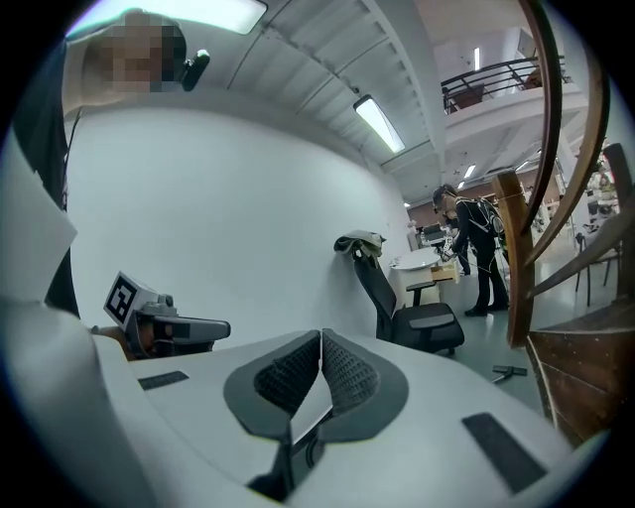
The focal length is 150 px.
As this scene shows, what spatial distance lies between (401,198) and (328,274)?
3.791m

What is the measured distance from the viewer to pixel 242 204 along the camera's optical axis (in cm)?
73.8

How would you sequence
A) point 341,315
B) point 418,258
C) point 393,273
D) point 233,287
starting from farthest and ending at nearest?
1. point 393,273
2. point 418,258
3. point 341,315
4. point 233,287

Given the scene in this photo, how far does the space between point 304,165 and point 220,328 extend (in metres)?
1.313

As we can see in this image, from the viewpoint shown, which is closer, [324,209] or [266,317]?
[266,317]

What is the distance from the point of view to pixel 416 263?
151.4 cm

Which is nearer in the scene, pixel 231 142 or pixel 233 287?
pixel 233 287

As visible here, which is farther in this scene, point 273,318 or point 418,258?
point 418,258

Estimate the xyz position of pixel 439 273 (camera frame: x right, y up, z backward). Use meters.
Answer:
(1.261, -0.191, -1.357)

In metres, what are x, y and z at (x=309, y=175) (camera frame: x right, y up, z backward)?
(-0.102, 0.679, -1.172)

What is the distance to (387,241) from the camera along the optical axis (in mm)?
2058

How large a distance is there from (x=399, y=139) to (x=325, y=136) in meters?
0.984

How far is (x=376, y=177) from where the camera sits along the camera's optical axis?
2.497m

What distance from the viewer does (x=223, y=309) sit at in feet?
1.905

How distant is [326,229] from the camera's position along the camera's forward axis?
117.6cm

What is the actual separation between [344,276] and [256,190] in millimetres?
893

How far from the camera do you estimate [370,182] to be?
2.179 meters

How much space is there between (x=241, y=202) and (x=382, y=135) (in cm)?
181.2

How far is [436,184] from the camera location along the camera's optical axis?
4236 millimetres

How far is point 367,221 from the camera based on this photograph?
1.732 metres

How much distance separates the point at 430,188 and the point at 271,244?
609.2cm

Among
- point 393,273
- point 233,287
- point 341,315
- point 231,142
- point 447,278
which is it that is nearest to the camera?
point 233,287

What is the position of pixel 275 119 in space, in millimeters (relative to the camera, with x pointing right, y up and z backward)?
(-406, 1206, -1026)
